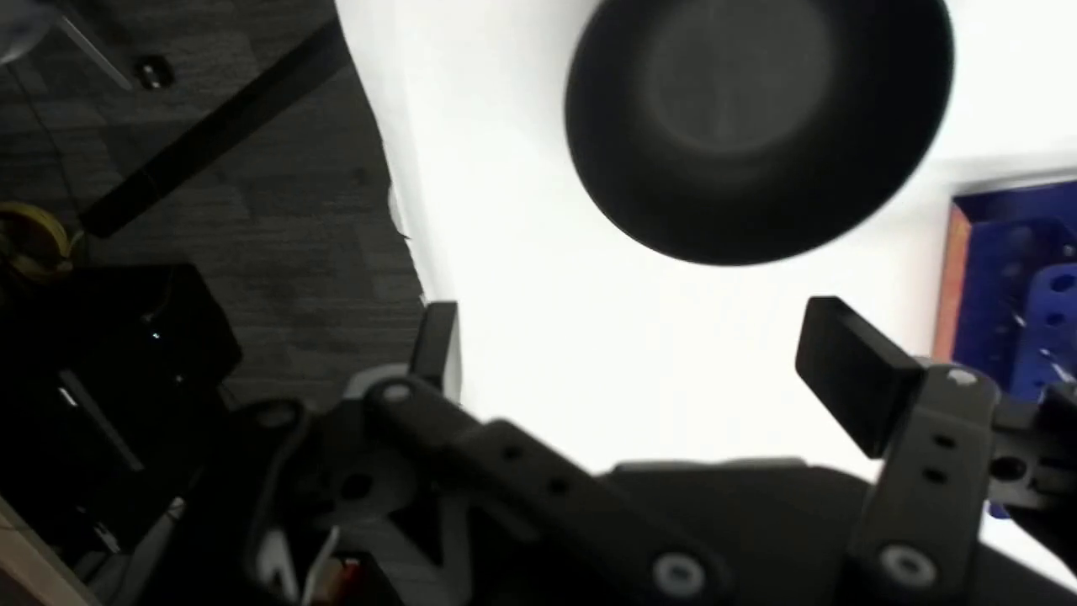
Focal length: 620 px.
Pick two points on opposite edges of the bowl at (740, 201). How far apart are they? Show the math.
Actual size: about 16.7 cm
Opposite edges: (566, 132), (936, 132)
Size in the image = 936 - 566 = 370 px
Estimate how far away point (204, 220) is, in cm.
152.9
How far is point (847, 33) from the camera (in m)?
0.304
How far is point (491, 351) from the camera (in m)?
0.478
